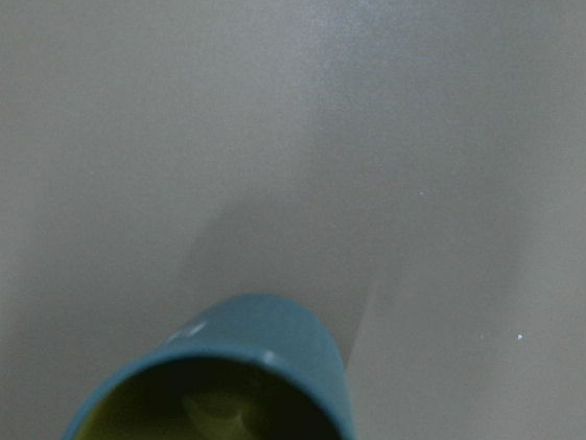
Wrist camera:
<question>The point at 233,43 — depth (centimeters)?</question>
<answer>22.7 centimeters</answer>
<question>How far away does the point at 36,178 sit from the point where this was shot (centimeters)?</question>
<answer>22.1 centimeters</answer>
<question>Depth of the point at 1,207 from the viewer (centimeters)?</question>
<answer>22.0 centimeters</answer>
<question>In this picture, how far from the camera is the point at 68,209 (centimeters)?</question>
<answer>22.2 centimeters</answer>
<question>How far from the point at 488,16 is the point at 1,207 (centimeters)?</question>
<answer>24.5 centimeters</answer>
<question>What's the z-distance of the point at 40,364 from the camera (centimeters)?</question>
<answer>22.0 centimeters</answer>
